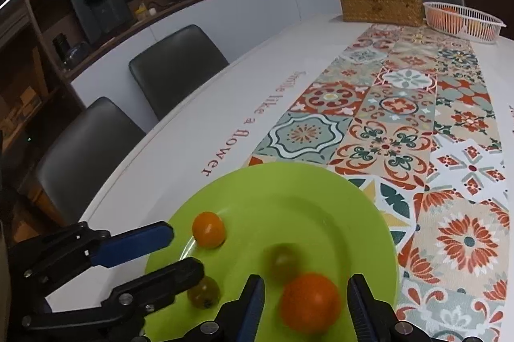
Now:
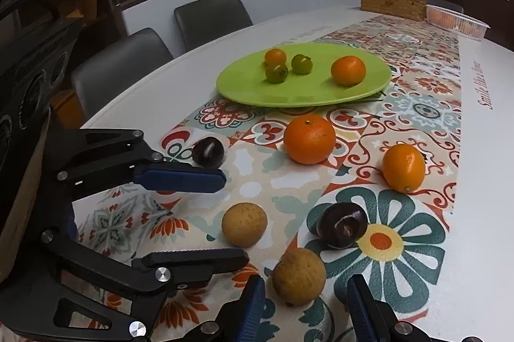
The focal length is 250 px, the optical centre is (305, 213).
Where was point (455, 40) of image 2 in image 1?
[472, 57]
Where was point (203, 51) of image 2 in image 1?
[147, 148]
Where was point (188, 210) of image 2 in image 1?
out of view
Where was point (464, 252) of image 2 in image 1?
out of view
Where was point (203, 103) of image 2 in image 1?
hidden
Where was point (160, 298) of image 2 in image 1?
on the gripper
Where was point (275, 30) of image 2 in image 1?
[232, 92]
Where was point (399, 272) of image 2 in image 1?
out of view
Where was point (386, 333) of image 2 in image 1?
on the gripper
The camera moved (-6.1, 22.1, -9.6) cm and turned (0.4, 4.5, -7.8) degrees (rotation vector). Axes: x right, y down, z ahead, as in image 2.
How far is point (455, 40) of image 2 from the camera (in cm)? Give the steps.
In image 1: (472, 57)
Lens distortion: too large to triangulate
Estimated depth ≈ 50.0 cm
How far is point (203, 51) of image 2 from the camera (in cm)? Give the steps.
In image 1: (147, 148)
Lens distortion: too large to triangulate
Estimated depth ≈ 45.3 cm
